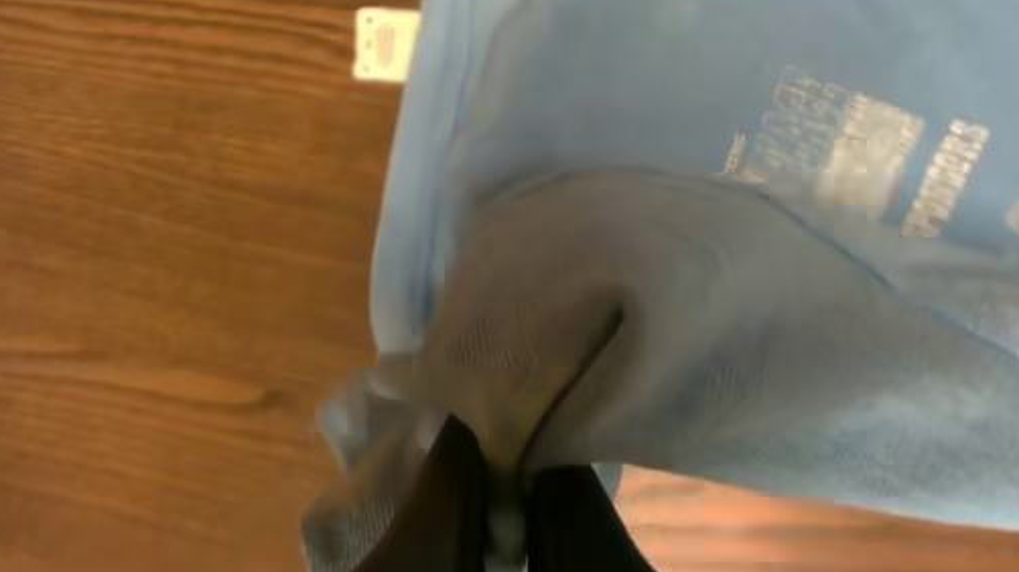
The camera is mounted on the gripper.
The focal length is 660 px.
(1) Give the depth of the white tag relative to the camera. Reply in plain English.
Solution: Relative to the camera, the white tag sits at a depth of 246 mm.
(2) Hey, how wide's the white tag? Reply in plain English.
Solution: The width across the white tag works out to 23 mm.
